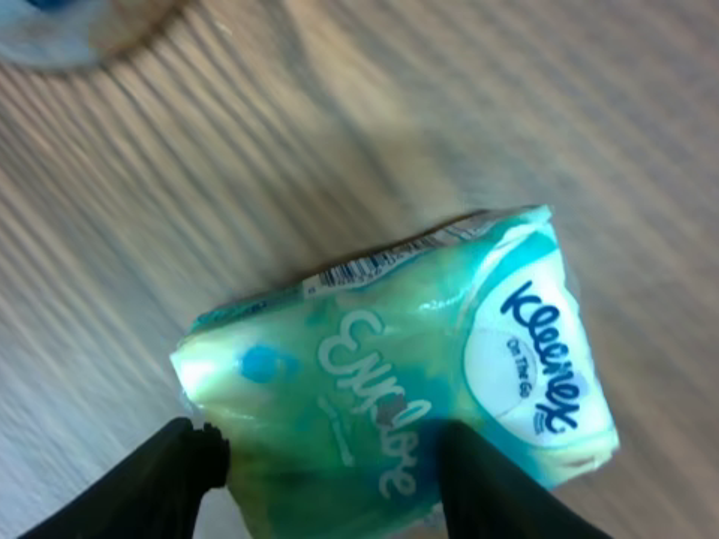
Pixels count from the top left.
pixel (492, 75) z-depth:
4.3 inches
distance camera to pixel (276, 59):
4.3 inches
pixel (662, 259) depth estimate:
4.5 inches
